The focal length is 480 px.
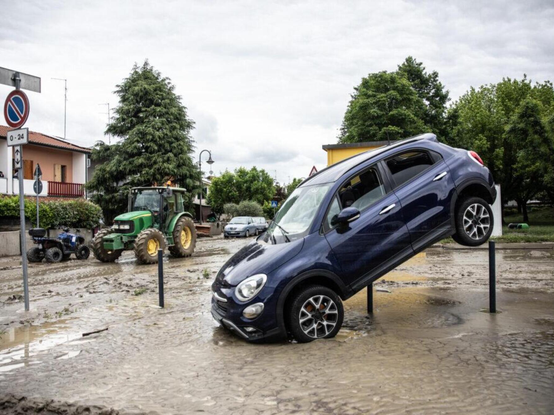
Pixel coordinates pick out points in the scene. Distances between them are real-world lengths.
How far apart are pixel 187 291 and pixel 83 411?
244 inches

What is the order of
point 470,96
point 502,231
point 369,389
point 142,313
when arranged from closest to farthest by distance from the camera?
point 369,389, point 142,313, point 502,231, point 470,96

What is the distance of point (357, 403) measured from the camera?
3871 millimetres

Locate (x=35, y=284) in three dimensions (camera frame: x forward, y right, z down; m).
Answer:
(11.69, -5.88, 1.88)

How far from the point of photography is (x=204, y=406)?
3.89 m

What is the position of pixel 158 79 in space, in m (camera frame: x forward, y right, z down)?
(33.07, -8.14, -8.85)

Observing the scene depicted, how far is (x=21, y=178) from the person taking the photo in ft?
27.2

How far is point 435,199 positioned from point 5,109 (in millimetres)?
7155

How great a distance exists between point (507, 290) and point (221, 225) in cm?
3329

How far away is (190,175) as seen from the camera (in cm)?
3276

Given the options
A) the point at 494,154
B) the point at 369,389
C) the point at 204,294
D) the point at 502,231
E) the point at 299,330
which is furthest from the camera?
the point at 494,154

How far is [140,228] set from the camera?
16.3 m

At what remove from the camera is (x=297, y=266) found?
17.9 ft

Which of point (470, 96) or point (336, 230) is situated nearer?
point (336, 230)

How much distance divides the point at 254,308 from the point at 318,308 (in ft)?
2.49

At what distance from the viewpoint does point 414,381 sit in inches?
169

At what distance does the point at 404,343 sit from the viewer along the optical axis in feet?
18.1

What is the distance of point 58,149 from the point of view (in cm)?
3355

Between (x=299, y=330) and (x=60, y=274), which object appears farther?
(x=60, y=274)

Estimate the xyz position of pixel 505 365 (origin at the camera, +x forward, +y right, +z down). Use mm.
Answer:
(4678, 2220, 1538)

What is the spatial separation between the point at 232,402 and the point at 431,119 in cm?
3888

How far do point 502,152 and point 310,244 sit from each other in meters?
39.8

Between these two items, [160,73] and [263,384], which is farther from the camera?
[160,73]
